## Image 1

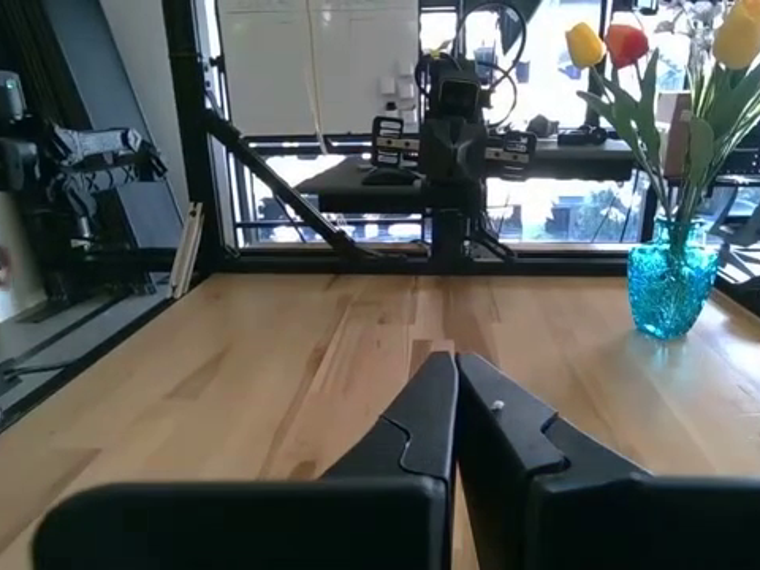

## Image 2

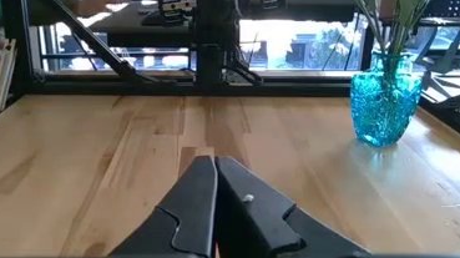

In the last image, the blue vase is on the right.
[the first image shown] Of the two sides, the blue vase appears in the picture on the right.
